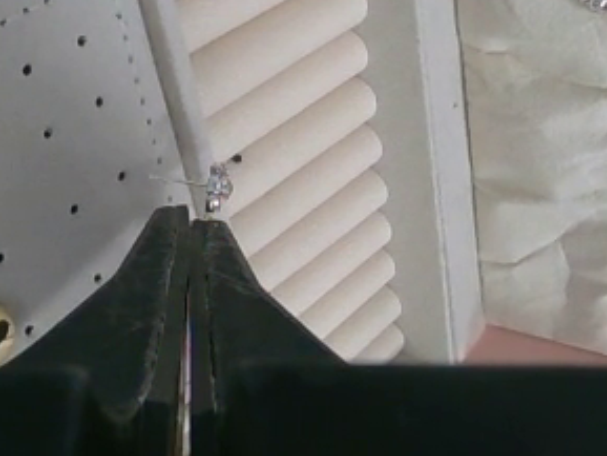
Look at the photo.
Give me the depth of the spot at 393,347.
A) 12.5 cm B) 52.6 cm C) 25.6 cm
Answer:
C
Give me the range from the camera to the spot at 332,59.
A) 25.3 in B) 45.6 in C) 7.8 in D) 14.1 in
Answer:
C
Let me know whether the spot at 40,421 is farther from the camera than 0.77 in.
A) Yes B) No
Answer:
A
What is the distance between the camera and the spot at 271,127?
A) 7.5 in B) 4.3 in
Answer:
A
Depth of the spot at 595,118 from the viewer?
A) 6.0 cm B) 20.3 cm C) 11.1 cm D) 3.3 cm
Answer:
B
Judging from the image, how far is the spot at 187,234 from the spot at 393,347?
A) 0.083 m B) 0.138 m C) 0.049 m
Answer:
B
